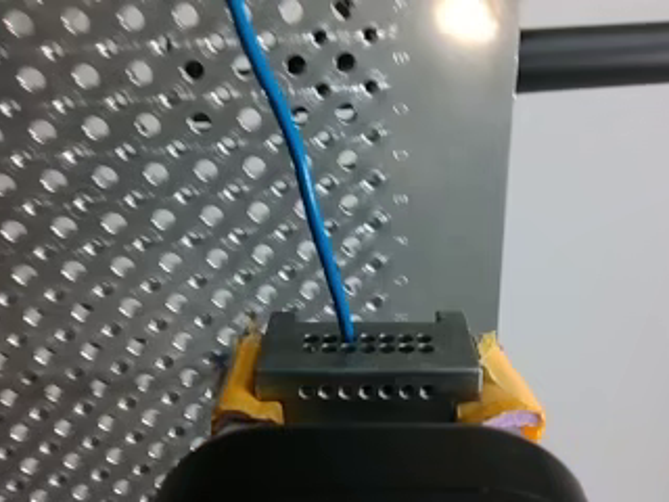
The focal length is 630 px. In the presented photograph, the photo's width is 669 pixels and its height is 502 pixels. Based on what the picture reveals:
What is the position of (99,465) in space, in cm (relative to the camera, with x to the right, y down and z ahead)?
(-11.6, 10.6, 31.3)

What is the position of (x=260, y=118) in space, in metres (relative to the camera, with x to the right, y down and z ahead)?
(-0.030, -0.054, 0.261)

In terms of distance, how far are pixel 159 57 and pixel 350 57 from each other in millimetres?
74

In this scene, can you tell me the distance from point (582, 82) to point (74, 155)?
0.231m

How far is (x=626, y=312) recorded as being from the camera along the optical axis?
14.60 inches

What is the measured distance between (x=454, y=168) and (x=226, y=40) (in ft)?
0.357

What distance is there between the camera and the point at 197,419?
0.310 metres

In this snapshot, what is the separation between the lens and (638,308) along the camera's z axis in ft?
1.215

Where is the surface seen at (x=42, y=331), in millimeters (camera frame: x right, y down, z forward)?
(-129, 36, 284)

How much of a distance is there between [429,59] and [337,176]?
0.061 meters

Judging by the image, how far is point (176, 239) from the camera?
276mm

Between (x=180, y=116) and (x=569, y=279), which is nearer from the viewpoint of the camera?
(x=180, y=116)

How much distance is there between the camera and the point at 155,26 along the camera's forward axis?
24.4 centimetres

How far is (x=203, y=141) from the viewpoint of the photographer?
26.2cm

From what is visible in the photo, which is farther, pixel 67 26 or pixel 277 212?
pixel 277 212

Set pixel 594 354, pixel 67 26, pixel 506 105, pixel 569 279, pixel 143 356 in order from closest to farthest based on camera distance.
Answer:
1. pixel 67 26
2. pixel 506 105
3. pixel 143 356
4. pixel 569 279
5. pixel 594 354

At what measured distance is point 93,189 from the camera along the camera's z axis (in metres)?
0.264

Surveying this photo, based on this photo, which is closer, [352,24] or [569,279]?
[352,24]

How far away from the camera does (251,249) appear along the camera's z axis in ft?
0.923

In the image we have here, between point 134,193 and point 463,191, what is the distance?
0.142 m

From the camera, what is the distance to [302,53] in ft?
0.831

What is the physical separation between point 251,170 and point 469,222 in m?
0.101

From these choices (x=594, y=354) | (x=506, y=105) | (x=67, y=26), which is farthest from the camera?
(x=594, y=354)
